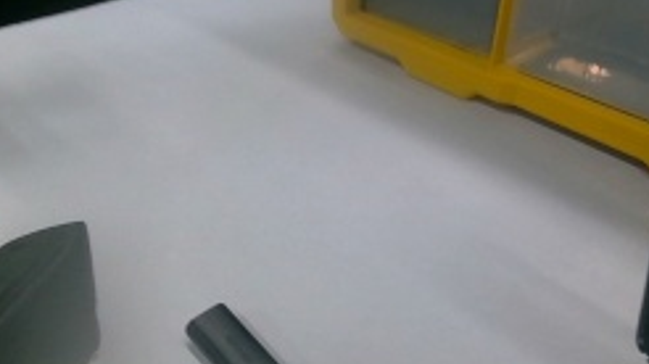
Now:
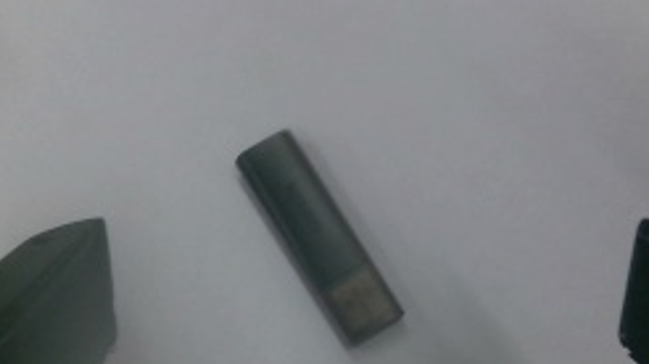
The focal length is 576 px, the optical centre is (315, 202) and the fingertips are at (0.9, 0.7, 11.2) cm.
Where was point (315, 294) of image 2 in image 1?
out of view
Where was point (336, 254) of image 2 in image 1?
out of view
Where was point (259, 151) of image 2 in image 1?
[202, 318]
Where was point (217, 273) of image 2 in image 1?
out of view
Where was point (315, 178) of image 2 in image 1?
[247, 333]
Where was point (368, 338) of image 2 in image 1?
out of view
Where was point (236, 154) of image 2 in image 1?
[184, 324]
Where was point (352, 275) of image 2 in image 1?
out of view
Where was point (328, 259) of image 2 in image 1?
out of view
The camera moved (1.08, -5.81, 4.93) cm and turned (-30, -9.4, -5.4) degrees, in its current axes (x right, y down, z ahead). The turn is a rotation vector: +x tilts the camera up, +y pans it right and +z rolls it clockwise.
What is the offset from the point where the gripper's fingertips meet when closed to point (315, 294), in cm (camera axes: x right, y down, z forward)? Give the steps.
Same point in image 1: out of view, so can't triangulate
Depth by eye ≈ 15.1 cm
Right of the camera = (x - centre x) * depth / focal length = (315 - 315) * 15.1 / 576 = 0.0 cm
Down from the camera = (y - centre y) * depth / focal length = (294 - 202) * 15.1 / 576 = 2.4 cm
From the fingertips = (right, down, depth) - fingertips = (0.0, 2.4, 15.1) - (0.9, 0.7, 11.2) = (-0.9, 1.7, 3.9) cm
If I closed now, would that point be between the fingertips? no
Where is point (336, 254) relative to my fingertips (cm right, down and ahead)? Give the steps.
Same point in image 1: out of view, so can't triangulate
Depth by eye ≈ 14.7 cm
Right of the camera = (x - centre x) * depth / focal length = (336 - 315) * 14.7 / 576 = 0.5 cm
Down from the camera = (y - centre y) * depth / focal length = (254 - 202) * 14.7 / 576 = 1.3 cm
From the fingertips = (right, down, depth) - fingertips = (0.5, 1.3, 14.7) - (0.9, 0.7, 11.2) = (-0.4, 0.6, 3.5) cm
If I closed now, would that point be between the fingertips? no
